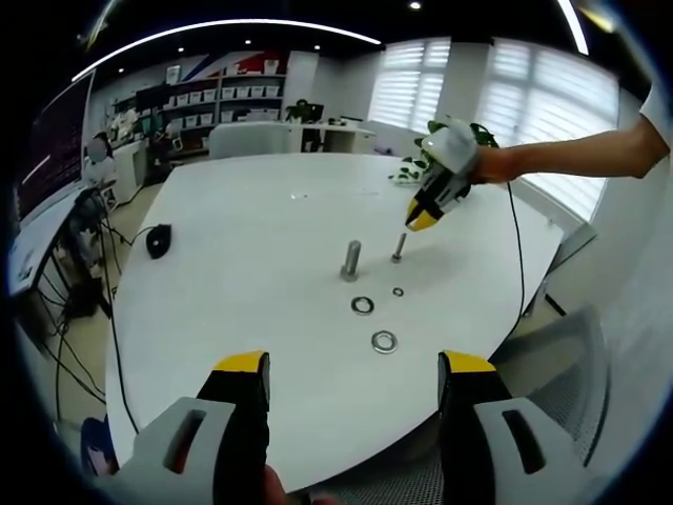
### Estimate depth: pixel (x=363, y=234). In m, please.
0.496 m

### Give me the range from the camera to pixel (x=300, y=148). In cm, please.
261.0 cm

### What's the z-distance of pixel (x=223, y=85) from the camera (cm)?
283.2 cm

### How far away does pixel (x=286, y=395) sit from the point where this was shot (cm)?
20.3 cm

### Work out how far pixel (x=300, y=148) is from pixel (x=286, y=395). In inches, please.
115.1 in

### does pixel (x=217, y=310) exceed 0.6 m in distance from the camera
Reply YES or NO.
NO

